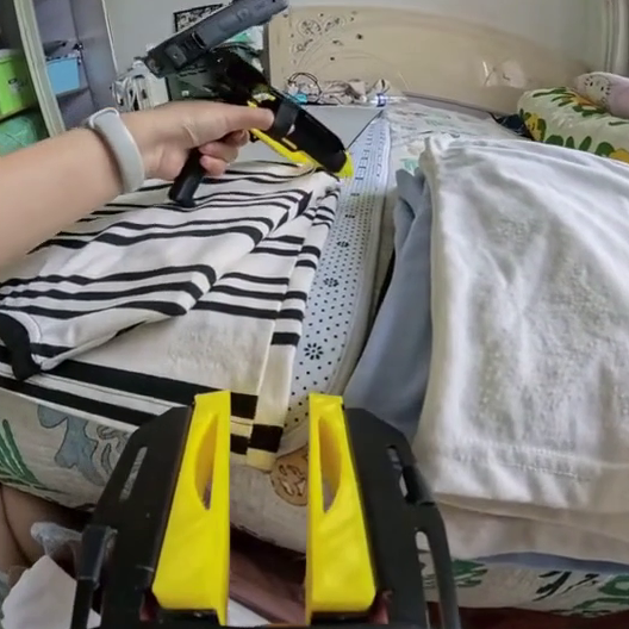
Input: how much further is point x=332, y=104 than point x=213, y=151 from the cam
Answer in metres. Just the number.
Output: 1.182
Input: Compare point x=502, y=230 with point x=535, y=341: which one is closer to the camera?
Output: point x=535, y=341
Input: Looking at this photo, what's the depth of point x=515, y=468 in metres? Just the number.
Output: 0.116
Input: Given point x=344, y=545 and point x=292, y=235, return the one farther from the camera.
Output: point x=292, y=235
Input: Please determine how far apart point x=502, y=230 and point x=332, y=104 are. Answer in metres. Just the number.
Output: 1.571
